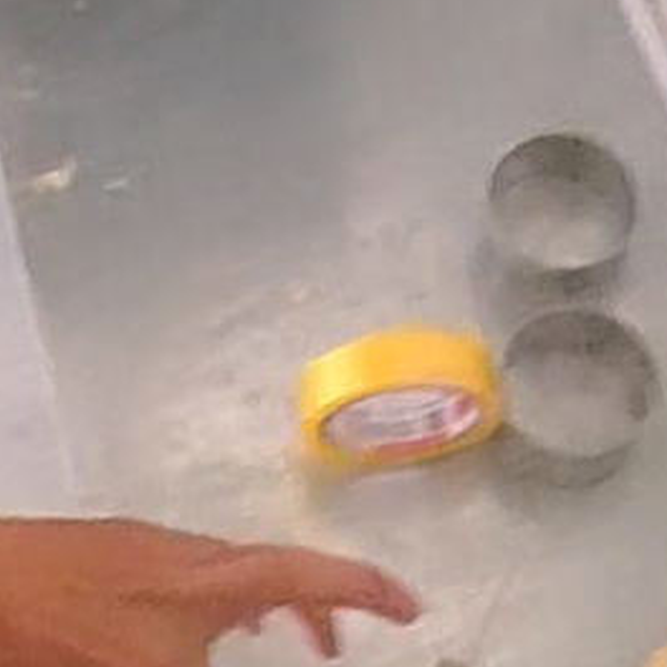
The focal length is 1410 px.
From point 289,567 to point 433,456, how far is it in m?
0.244

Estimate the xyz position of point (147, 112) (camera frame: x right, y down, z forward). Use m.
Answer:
(-0.108, -0.129, 0.831)

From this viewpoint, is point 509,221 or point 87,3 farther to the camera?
point 87,3

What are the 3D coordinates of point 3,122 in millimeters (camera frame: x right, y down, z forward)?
(-188, -121, 819)

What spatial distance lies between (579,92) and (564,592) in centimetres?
30.5

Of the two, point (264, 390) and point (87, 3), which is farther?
point (87, 3)

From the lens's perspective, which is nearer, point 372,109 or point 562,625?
point 562,625

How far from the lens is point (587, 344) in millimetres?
731

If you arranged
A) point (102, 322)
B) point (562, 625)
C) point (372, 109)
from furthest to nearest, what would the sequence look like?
point (372, 109) > point (102, 322) > point (562, 625)

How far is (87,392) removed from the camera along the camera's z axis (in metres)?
0.734

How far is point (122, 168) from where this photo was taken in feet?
2.651

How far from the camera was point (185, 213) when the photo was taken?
2.614ft

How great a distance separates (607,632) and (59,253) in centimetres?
35.4

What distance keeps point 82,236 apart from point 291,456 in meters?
0.173

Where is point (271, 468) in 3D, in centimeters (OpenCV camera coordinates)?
(-3.2, 7.0, 72.7)

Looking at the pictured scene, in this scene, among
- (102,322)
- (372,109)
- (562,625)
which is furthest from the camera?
(372,109)

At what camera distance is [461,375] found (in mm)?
646

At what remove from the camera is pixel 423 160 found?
0.812m

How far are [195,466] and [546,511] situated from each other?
0.590ft

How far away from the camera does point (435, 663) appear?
67.4 cm

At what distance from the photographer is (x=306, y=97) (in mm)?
841

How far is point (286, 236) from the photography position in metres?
0.792

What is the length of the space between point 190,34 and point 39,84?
0.314 ft
